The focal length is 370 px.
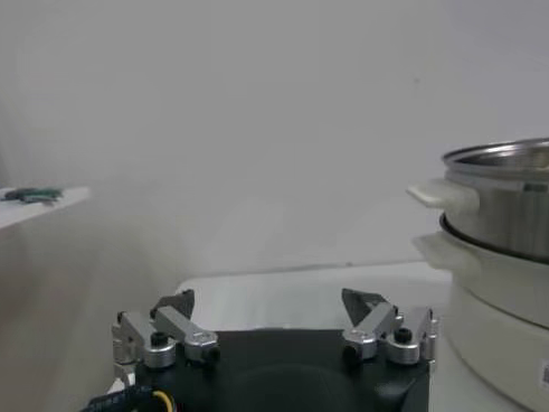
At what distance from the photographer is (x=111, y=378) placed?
2.600 ft

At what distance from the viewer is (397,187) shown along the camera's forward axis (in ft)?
2.25

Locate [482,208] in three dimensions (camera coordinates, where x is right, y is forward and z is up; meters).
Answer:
(0.183, 0.336, -0.003)

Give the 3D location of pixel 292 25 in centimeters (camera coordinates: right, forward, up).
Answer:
(2.9, 62.9, 30.7)

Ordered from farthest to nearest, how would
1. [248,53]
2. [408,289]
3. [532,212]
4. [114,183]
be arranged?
[114,183] > [248,53] > [408,289] > [532,212]

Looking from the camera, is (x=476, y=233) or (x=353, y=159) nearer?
(x=476, y=233)

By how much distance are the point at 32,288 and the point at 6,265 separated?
0.241 feet

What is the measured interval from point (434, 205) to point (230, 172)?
1.355ft

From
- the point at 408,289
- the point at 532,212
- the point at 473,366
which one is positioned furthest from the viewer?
the point at 408,289

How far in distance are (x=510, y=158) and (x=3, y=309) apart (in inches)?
38.67

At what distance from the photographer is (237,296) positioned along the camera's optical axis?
24.67 inches

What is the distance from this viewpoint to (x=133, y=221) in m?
0.71

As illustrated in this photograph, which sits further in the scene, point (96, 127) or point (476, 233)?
point (96, 127)

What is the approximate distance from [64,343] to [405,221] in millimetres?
765

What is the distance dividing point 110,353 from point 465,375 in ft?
2.29

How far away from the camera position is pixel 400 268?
2.234 ft

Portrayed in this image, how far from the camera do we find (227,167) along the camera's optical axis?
2.249 ft

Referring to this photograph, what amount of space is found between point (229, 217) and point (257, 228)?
0.06 meters

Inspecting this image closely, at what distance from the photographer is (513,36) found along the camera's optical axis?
0.62 metres

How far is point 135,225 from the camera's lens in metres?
0.72

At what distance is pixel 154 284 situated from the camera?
0.74 m

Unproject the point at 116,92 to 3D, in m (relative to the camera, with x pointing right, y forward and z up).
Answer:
(-0.292, 0.661, 0.210)

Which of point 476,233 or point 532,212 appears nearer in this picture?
point 532,212
